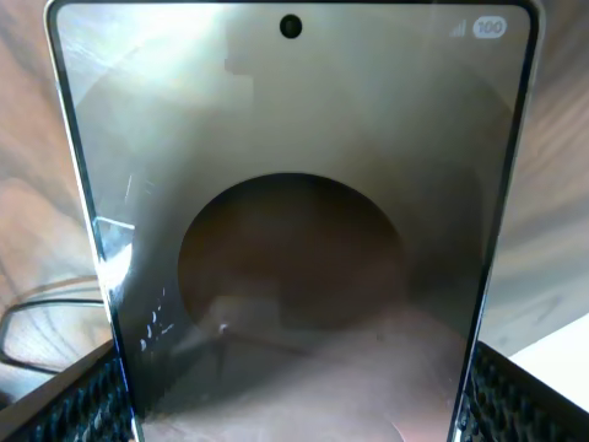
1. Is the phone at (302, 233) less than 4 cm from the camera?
No
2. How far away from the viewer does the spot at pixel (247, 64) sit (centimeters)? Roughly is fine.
7 cm
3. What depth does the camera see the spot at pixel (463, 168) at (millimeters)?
72 mm
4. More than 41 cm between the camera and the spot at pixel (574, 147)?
No
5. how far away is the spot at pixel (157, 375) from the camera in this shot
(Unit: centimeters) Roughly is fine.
9 cm
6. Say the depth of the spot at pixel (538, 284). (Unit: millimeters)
397 mm
